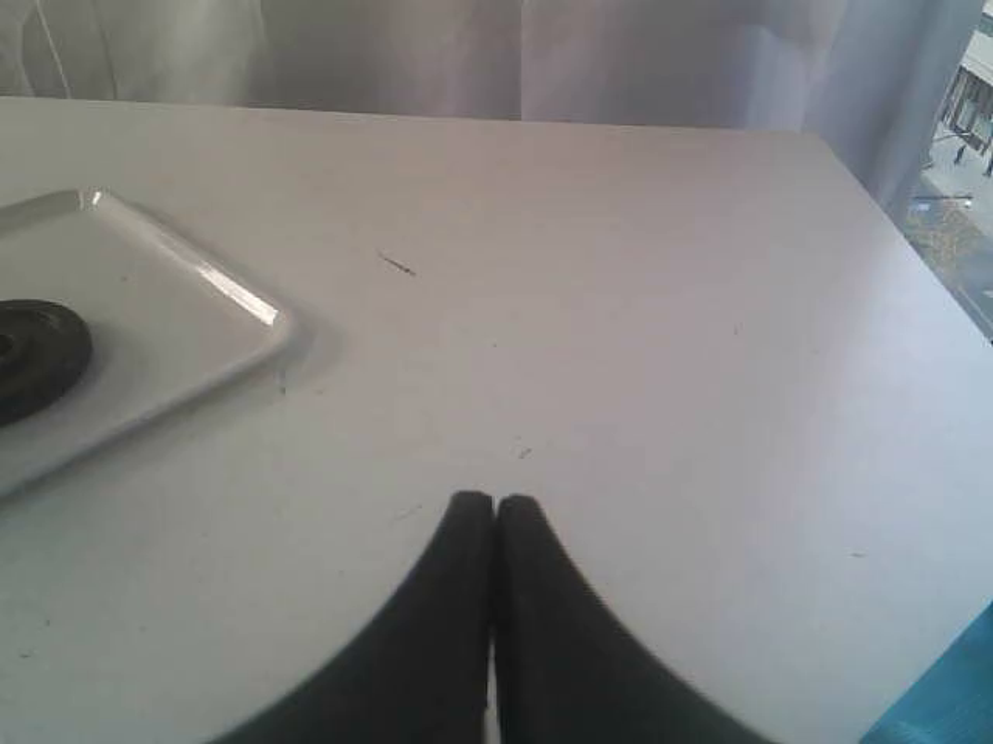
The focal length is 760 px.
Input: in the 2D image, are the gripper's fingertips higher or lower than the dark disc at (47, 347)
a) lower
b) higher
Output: a) lower
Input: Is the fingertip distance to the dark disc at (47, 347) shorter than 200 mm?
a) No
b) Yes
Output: a) No
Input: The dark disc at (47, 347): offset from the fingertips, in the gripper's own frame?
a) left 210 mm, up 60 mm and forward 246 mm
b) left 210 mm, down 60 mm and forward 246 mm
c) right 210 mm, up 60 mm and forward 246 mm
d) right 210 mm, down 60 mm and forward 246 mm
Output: b) left 210 mm, down 60 mm and forward 246 mm
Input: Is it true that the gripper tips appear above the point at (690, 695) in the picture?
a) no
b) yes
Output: b) yes
